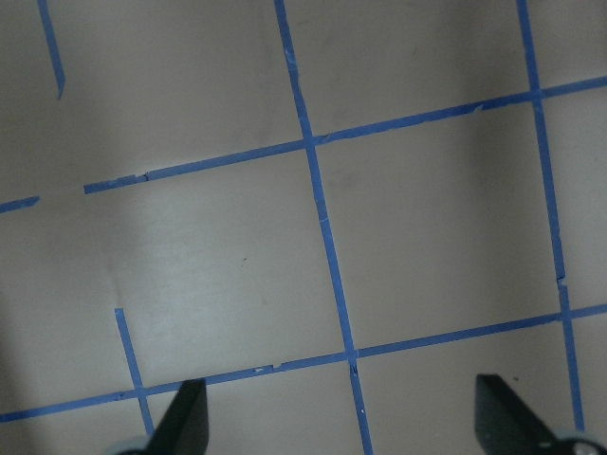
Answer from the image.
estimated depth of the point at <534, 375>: 49.0 cm
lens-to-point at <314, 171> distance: 46.9 cm
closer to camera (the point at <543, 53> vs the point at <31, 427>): the point at <543, 53>
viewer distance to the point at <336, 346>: 49.3 cm
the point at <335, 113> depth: 46.1 cm
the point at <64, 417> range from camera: 51.5 cm
